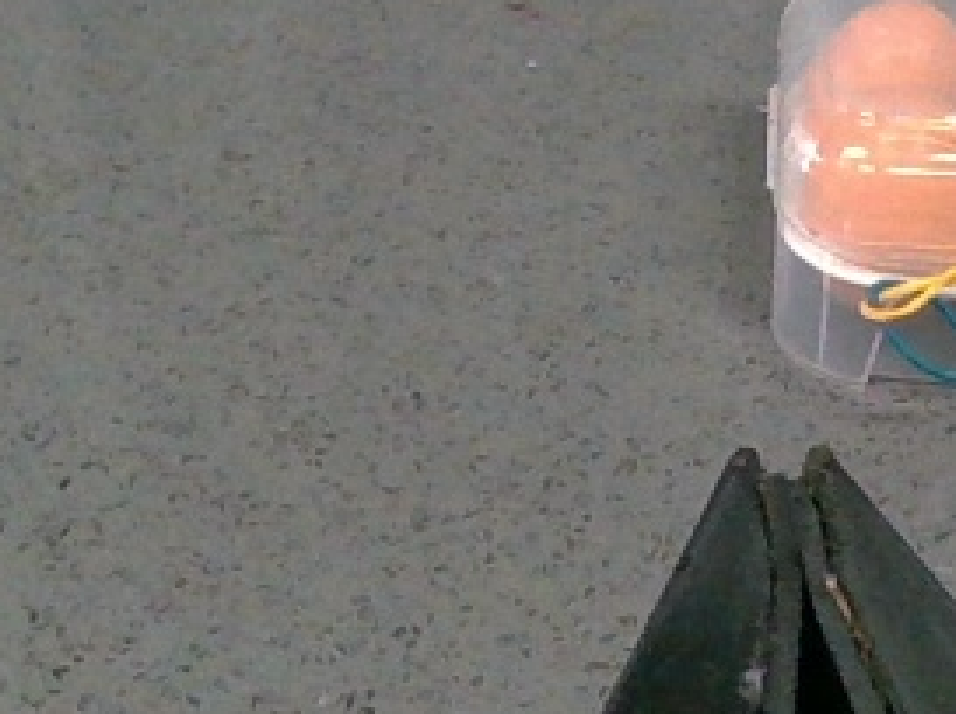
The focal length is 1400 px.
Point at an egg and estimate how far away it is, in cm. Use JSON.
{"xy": [898, 194], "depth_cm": 29.6}
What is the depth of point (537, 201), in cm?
37.5
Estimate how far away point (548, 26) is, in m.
0.465
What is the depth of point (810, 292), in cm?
31.0
